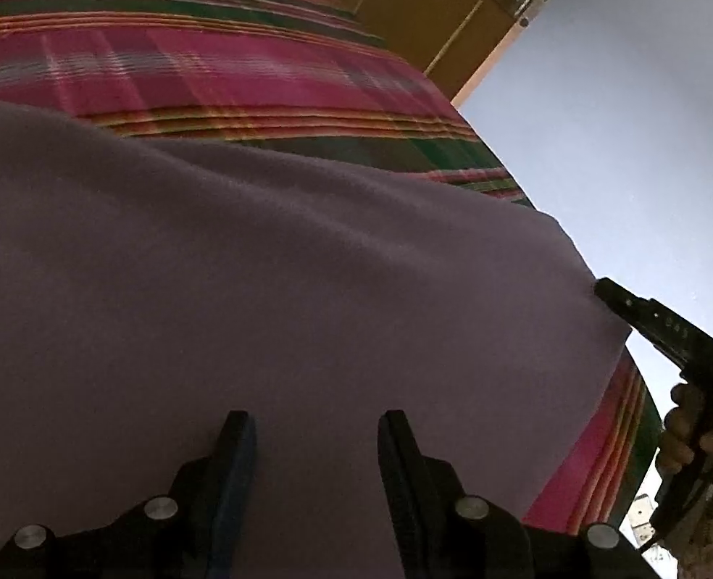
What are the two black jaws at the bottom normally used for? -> Gripping and picking up objects
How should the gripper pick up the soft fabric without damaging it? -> Pinch a fold or edge gently and lift slowly so it doesn't snag or stretch.
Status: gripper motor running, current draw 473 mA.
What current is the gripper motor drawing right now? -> 473 mA
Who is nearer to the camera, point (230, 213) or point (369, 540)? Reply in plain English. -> Point (230, 213) and point (369, 540) differ in depth, and the closer of them is point (369, 540).
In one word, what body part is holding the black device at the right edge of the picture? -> Hand
